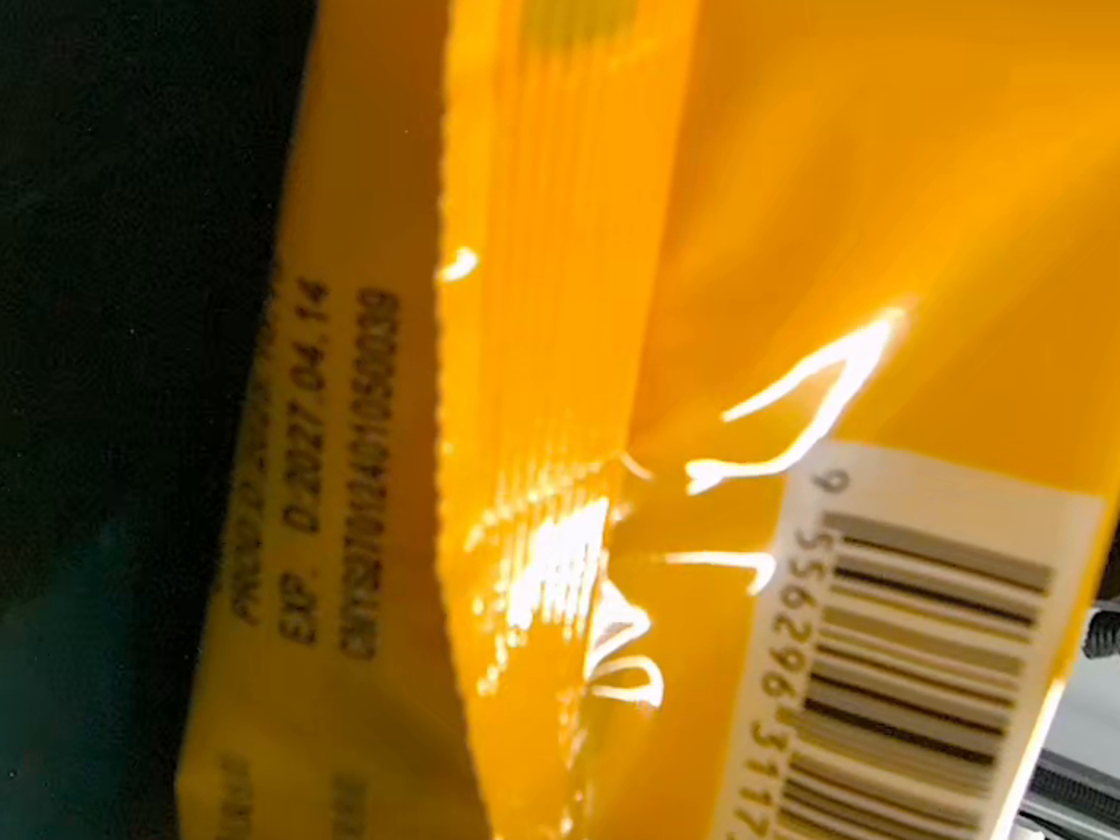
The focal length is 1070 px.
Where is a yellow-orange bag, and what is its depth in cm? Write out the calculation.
Pixel: (754, 142)
Opposite edges: (238, 465), (1066, 644)
Apparent size = √((1066 - 238)² + (644 - 465)²) = 847 px
Physical size ≈ 6.5 cm
Distance = focal length · physical size / apparent size = 1070 · 6.5 / 847 = 8.2 cm
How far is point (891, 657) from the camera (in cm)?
8.5
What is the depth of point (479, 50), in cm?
6.6
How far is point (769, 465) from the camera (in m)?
0.083
